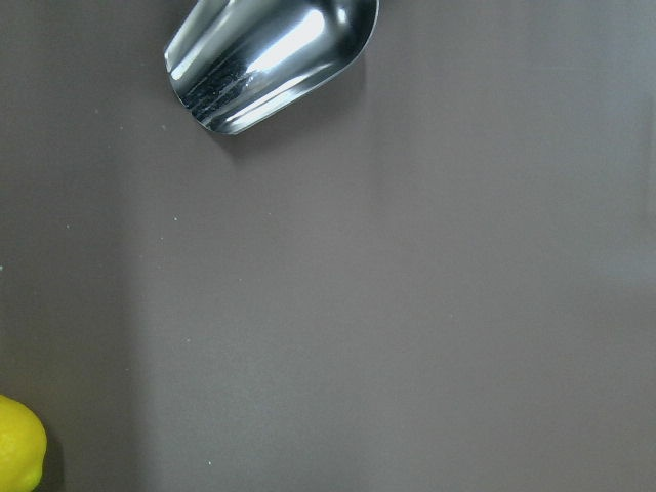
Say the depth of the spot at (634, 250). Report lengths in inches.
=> Looks like 15.4 in.
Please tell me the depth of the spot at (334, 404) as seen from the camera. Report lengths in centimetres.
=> I'd estimate 36.2 cm.
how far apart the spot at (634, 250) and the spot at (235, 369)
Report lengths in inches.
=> Estimated: 13.3 in.
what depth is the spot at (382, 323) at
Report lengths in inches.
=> Somewhere near 14.3 in.
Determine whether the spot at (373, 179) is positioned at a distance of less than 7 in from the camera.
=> no
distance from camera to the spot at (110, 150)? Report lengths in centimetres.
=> 32.0 cm or so.
